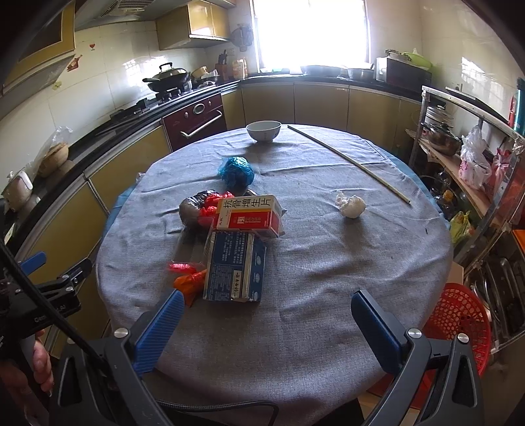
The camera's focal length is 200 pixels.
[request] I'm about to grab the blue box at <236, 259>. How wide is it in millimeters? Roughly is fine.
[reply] ~75 mm
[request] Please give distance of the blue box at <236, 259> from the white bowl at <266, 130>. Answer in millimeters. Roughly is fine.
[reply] ~472 mm
